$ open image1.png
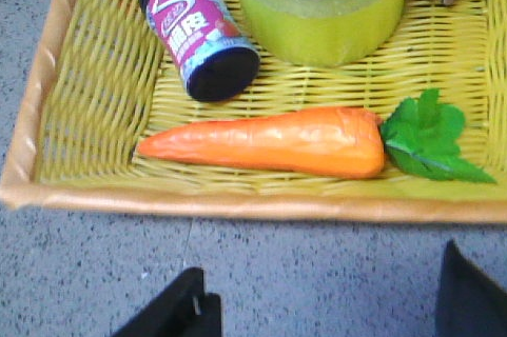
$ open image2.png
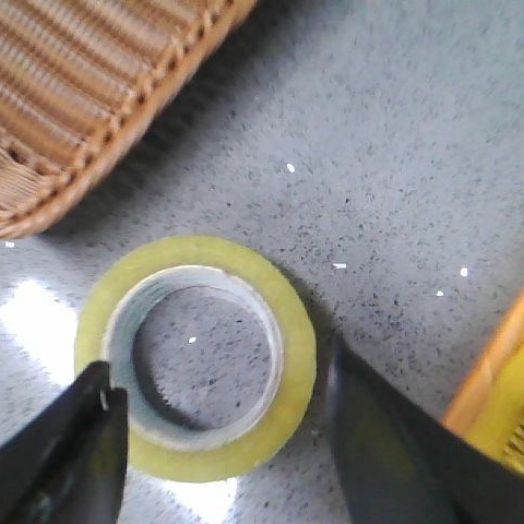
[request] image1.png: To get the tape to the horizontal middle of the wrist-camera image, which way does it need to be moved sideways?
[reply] left
